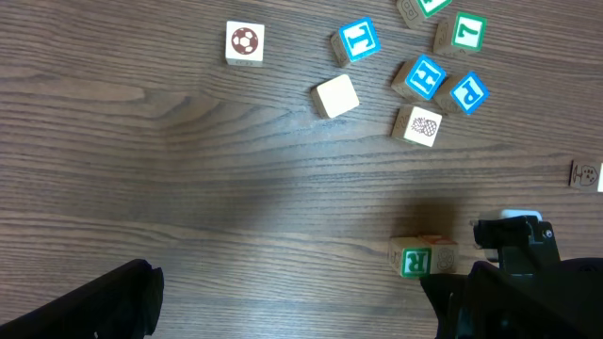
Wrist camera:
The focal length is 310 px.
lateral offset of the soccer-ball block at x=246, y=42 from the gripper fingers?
1.8 inches to the left
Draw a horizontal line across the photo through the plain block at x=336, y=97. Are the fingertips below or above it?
below
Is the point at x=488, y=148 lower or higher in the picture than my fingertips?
higher
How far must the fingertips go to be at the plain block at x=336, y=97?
7.8 inches
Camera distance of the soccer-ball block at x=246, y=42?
9.8 inches
